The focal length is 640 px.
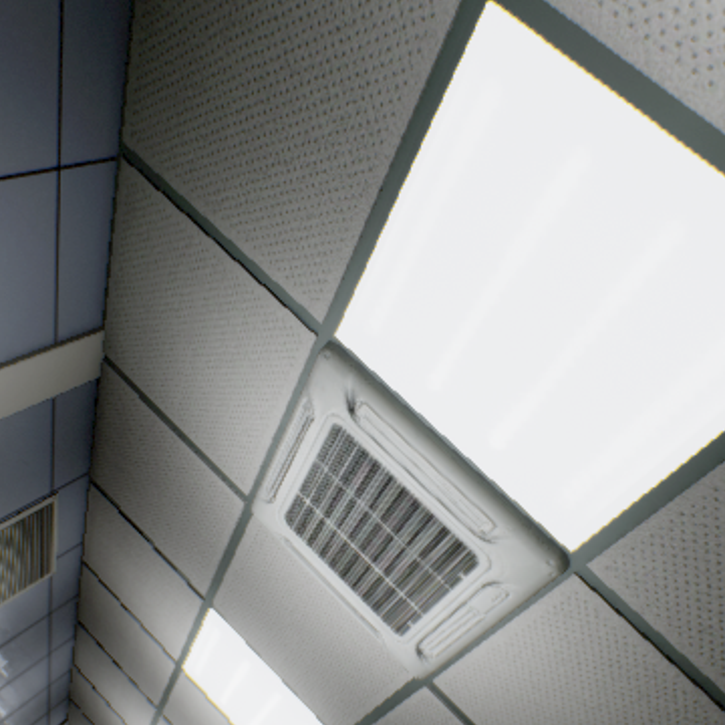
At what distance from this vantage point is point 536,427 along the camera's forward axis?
1.68 metres

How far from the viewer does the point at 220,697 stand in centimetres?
376

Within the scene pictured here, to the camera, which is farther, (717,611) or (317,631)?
(317,631)

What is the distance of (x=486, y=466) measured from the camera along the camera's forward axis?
1.83m

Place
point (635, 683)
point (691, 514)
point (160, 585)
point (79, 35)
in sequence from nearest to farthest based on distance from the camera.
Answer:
1. point (691, 514)
2. point (635, 683)
3. point (79, 35)
4. point (160, 585)

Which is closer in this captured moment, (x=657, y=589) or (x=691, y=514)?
(x=691, y=514)

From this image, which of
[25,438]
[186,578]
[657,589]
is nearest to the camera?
[657,589]

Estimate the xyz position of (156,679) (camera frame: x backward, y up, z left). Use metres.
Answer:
(-4.35, -2.27, 1.47)

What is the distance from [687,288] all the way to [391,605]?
1.49 m

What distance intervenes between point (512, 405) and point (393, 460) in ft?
1.46

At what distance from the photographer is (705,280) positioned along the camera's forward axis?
1315 mm

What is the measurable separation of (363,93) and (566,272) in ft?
2.15

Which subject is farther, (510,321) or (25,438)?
(25,438)

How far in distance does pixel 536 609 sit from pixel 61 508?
9.35 ft

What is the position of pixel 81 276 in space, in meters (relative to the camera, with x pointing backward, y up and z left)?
(-2.60, 0.31, 1.08)

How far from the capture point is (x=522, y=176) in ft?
4.87

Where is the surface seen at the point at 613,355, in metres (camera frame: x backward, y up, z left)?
(-1.48, 0.01, -0.58)

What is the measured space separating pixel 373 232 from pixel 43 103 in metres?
1.06

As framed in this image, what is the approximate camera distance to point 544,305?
5.08ft

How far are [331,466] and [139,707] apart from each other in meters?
3.99

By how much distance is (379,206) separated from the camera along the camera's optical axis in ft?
5.79

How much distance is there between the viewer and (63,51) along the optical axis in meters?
1.99

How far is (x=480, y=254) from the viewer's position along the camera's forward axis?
1612 mm
